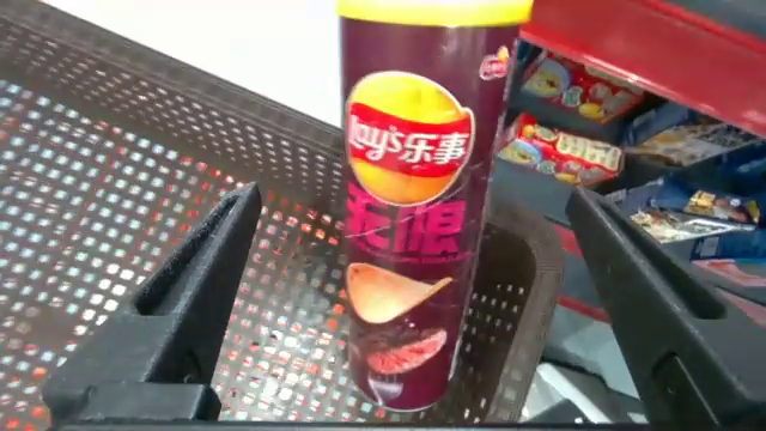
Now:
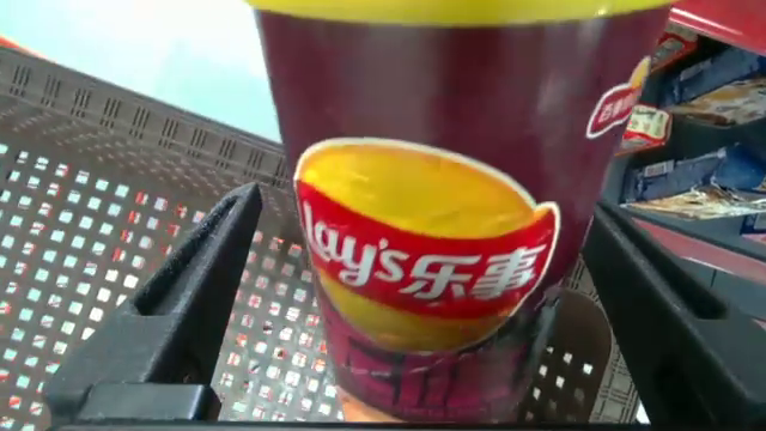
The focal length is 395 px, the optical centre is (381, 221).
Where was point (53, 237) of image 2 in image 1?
[131, 194]
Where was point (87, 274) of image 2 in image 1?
[153, 224]
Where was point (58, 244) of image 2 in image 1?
[134, 200]
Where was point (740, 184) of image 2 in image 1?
[673, 205]
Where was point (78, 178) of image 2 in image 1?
[155, 152]
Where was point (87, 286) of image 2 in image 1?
[152, 233]
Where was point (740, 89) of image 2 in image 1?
[678, 133]
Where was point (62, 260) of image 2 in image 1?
[136, 212]
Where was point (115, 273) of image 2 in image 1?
[174, 225]
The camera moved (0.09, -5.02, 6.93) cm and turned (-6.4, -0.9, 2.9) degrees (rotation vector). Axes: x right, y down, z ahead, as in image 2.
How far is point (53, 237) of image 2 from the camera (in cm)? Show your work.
In image 1: (131, 194)
Lens distortion: small
Corrected for the turn = (131, 194) rotated by (6.4, 0.9, -2.9) degrees = (134, 162)
Shift in x = 134 - 53 = 81 px
Pixels from centre = 134 - 381 = -247 px
Depth = (focal length * move right - pixels from centre * move ahead) / shift = (395 * 0.09 - (-247) * 6.93) / 81 = (35.55 - (-1711.71)) / 81 = 1747.26 / 81 = 21.6 cm
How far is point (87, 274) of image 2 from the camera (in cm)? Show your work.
In image 1: (153, 224)
Lens distortion: small
Corrected for the turn = (153, 224) rotated by (6.4, 0.9, -2.9) degrees = (160, 191)
Shift in y = 191 - 274 = -83 px
Pixels from centre = 191 - 221 = -30 px
Depth = (focal length * move down - pixels from centre * move ahead) / shift = (395 * (-5.02) - (-30) * 6.93) / (-83) = (-1982.9 - (-207.9)) / (-83) = -1775 / (-83) = 21.4 cm
